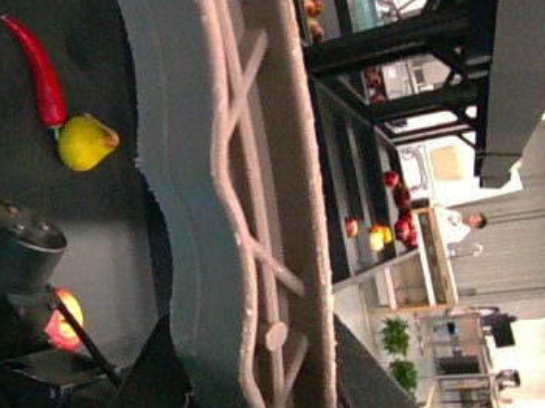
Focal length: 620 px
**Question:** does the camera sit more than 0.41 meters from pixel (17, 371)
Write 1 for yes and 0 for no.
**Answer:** 0

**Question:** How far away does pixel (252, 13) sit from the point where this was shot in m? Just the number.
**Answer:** 0.067

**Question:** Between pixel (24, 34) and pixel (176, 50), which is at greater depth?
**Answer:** pixel (24, 34)

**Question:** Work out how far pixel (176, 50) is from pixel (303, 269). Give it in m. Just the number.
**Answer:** 0.028

